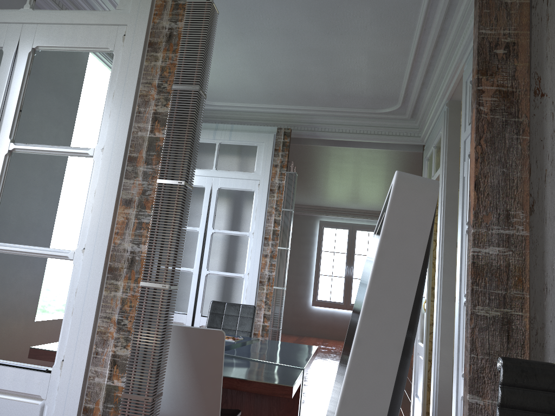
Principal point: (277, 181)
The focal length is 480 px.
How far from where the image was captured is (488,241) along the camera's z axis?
1.59m

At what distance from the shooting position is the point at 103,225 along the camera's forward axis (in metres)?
1.92

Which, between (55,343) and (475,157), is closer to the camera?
(475,157)

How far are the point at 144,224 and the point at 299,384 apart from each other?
142 cm

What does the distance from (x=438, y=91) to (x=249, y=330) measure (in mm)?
2643

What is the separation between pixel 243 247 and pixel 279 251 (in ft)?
2.06

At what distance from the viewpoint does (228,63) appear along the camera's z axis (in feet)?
14.1

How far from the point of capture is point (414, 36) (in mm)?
3481

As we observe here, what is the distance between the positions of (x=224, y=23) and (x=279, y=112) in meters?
1.80

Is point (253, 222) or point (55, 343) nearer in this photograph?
point (55, 343)

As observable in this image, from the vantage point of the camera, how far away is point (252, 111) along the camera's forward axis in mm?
5467

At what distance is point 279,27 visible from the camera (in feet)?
11.8

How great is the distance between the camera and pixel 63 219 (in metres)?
1.98

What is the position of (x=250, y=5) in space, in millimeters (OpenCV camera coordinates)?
(-186, -1224, 3335)

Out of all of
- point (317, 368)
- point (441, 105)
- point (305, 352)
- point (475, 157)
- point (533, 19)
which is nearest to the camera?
point (475, 157)

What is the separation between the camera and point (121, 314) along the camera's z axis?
1.82 metres

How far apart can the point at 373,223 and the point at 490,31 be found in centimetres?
981

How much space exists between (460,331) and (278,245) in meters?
2.31

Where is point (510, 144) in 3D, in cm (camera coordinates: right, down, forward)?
(80, -13, 164)

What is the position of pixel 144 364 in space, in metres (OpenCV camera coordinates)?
(-0.48, 0.67, 1.74)

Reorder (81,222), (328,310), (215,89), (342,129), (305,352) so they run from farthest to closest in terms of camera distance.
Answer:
(328,310)
(342,129)
(215,89)
(305,352)
(81,222)

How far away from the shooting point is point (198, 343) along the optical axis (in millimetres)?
2102

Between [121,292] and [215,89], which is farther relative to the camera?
[215,89]
